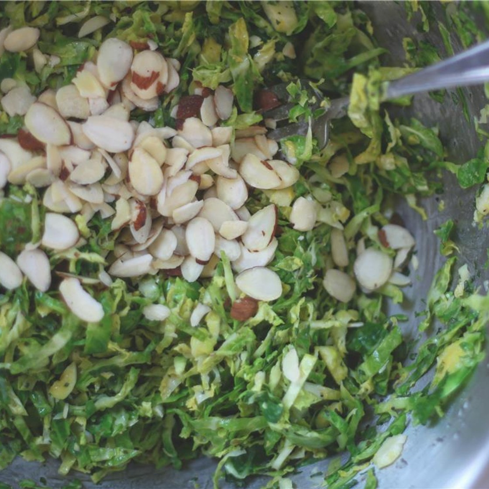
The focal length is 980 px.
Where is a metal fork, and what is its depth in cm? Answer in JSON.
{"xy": [474, 65], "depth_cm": 38.0}
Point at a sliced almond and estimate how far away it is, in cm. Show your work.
Pixel: (108, 133)
Edge pixels: (83, 124), (132, 140)
Apparent size = √((132 - 83)² + (140 - 124)²) = 52 px
Real size ≈ 2.6 cm
Depth = focal length · real size / apparent size = 980 · 2.6 / 52 = 49.0 cm
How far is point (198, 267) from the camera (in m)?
0.516
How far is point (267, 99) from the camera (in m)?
0.520
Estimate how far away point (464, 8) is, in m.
0.445
